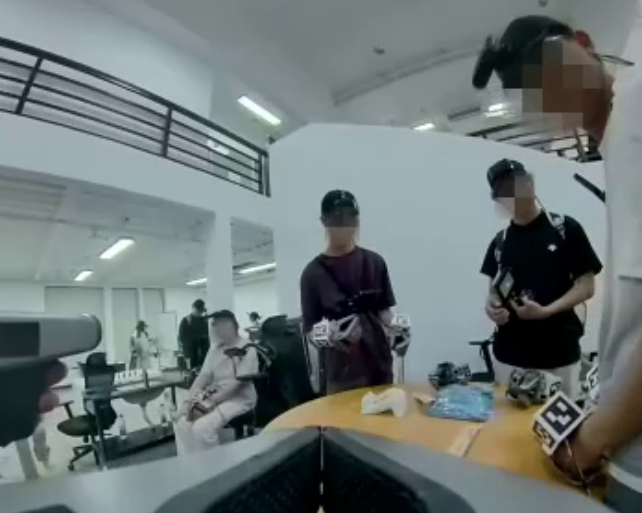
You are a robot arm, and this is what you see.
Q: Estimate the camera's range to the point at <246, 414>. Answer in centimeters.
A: 164.3 cm
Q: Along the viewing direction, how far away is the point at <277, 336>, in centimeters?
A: 215.5 cm
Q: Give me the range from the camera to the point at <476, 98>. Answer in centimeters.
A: 603.8 cm
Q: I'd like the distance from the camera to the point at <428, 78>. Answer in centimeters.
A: 562.0 cm
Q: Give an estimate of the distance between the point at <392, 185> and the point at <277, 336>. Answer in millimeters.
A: 1929 mm
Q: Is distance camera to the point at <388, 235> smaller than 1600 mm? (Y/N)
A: N
